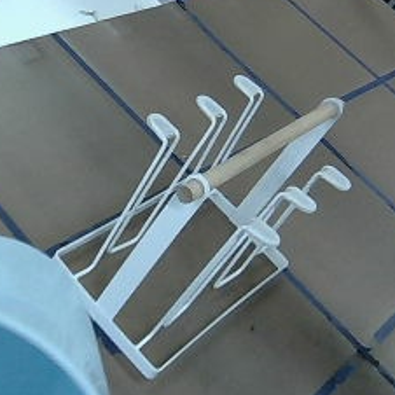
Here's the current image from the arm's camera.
the spot at column 283, row 163 camera depth (inches): 30.7
the spot at column 51, row 327 camera depth (inches): 6.2
the spot at column 381, row 177 camera depth (inches): 41.7
the spot at column 283, row 105 camera depth (inches): 41.6
the spot at column 240, row 32 camera depth (inches): 44.5
the spot at column 388, row 254 camera depth (inches): 37.6
the spot at column 193, row 275 distance from viewpoint (inches): 30.4
